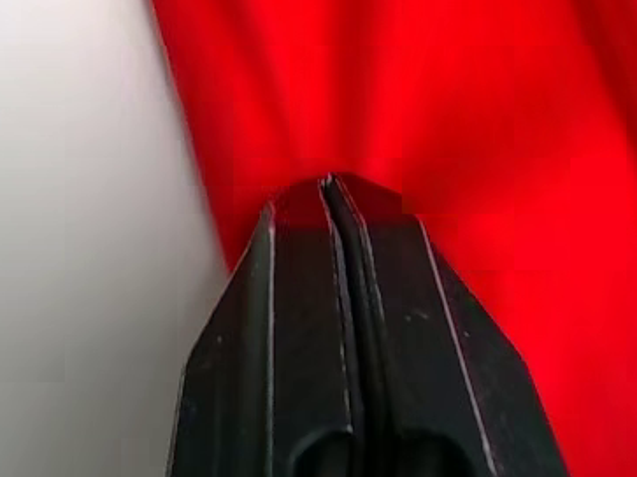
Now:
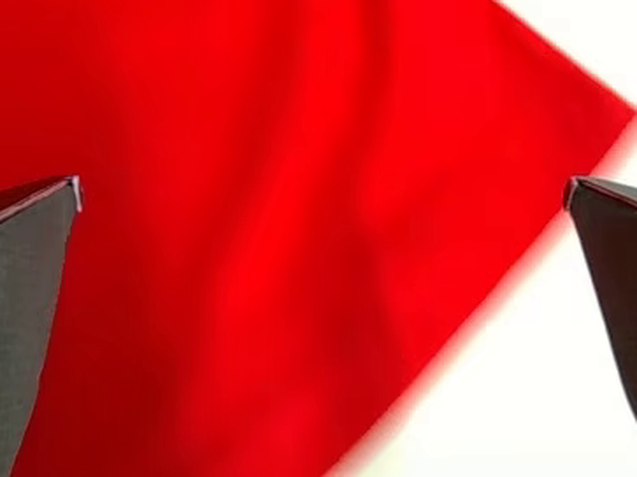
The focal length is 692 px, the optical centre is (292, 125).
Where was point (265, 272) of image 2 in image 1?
out of view
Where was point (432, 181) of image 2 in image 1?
out of view
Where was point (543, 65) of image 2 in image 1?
out of view
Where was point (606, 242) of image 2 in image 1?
on the gripper
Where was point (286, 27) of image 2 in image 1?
out of view
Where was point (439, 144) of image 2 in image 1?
out of view
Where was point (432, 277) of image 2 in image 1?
out of view
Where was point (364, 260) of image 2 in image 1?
out of view
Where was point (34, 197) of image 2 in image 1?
on the gripper
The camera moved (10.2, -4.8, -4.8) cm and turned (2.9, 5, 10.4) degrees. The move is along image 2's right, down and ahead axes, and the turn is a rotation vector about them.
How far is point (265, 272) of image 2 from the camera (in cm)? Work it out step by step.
In image 1: out of view, so can't triangulate
Depth by eye ≈ 15.8 cm
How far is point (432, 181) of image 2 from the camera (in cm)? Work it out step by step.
In image 1: out of view, so can't triangulate
Depth by eye ≈ 17.0 cm
